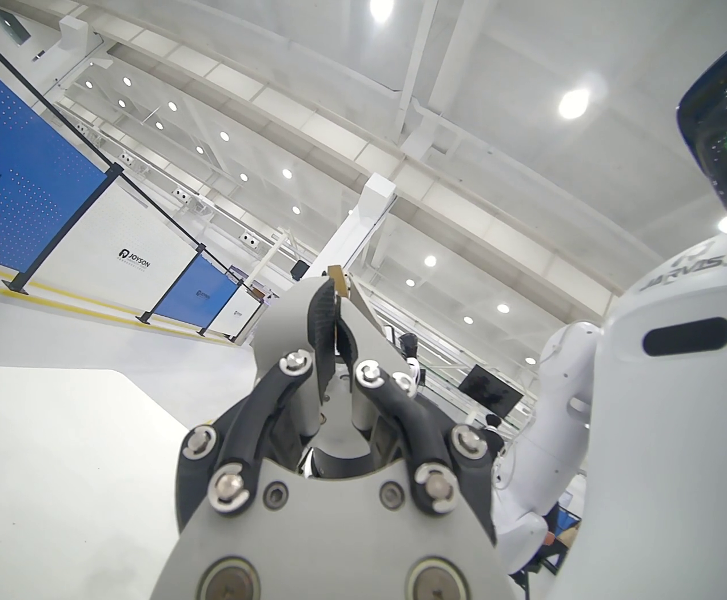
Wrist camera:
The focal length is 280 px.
How far is the surface at [200, 58] from me, looking through this camera? Roughly is fine. Tell me briefly. -> About 524 cm from the camera.
How far from the surface at [115, 238] is the surface at [344, 257]? Roughly is fine. Tell me briefly. -> roughly 335 cm
Between the surface at [608, 362] and the surface at [515, 100], which is further from where the shot was taken? Tell me briefly. -> The surface at [515, 100] lies farther out.
Estimate the distance between the camera and the surface at [344, 257]. Roughly is fine. Tell me briefly. -> It's 493 cm away.
The surface at [367, 496] or the surface at [115, 238], which one's closer? Tell me briefly. -> Closer: the surface at [367, 496]
